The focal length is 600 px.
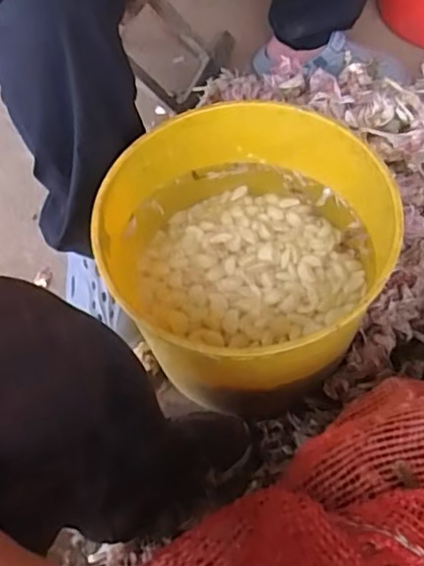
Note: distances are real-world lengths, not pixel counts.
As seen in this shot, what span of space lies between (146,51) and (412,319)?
0.726 metres

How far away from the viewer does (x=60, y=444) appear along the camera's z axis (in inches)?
15.40

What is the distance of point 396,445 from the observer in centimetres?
51.2

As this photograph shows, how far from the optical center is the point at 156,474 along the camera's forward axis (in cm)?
73.0

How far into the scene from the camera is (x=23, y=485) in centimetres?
39.3

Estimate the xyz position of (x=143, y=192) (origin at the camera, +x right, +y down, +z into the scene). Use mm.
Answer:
(-85, -113, 735)

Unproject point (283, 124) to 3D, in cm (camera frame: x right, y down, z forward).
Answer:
(8.7, -19.2, 71.8)

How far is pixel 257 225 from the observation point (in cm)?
77.6

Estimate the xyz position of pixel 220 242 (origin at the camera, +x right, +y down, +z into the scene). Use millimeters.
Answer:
(10, -51, 739)

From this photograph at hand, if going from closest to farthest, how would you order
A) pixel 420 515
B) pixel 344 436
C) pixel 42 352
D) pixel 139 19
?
pixel 42 352
pixel 420 515
pixel 344 436
pixel 139 19

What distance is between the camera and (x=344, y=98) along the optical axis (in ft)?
2.817

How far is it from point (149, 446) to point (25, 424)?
0.255 m

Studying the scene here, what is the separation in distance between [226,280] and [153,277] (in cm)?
9.1

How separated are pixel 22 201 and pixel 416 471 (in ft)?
2.500

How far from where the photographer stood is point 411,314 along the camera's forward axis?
805 mm

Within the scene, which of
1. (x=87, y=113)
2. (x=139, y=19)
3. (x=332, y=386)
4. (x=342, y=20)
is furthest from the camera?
(x=139, y=19)

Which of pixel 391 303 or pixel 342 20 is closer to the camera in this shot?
pixel 391 303

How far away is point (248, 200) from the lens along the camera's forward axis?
0.802 meters

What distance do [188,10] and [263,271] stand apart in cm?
92.7

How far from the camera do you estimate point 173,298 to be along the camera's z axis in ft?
2.386

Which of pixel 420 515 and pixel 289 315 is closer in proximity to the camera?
pixel 420 515

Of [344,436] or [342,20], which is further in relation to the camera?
[342,20]

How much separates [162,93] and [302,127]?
0.411 m
